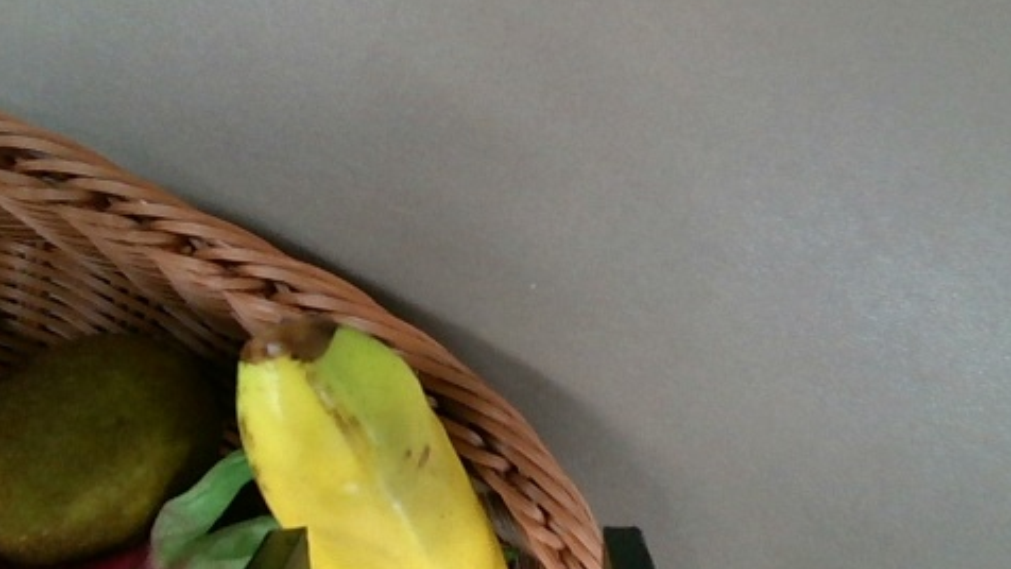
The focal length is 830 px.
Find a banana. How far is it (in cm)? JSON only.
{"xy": [355, 463], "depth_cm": 16.5}
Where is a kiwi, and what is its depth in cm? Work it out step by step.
Location: (62, 459)
Endpoints: (39, 355), (131, 540)
Span in pixels = √((131 - 39)² + (540 - 355)²) = 207 px
Actual span ≈ 5.6 cm
Depth = focal length · actual span / span in pixels = 830 · 5.6 / 207 = 22.5 cm
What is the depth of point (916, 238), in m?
0.24
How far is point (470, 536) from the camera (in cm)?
18.2
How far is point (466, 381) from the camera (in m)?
0.20
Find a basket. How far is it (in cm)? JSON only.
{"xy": [24, 240], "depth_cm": 25.3}
